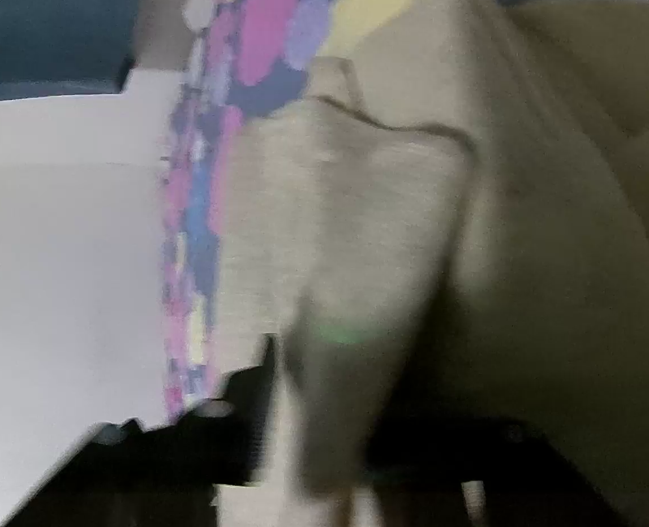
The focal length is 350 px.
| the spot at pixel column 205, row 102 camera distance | 42.8 cm |
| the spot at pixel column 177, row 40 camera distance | 58.5 cm |
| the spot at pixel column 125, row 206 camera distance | 111.4 cm |
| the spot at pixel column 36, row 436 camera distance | 82.3 cm |
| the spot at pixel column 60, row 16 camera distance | 33.2 cm |
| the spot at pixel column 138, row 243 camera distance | 112.5 cm |
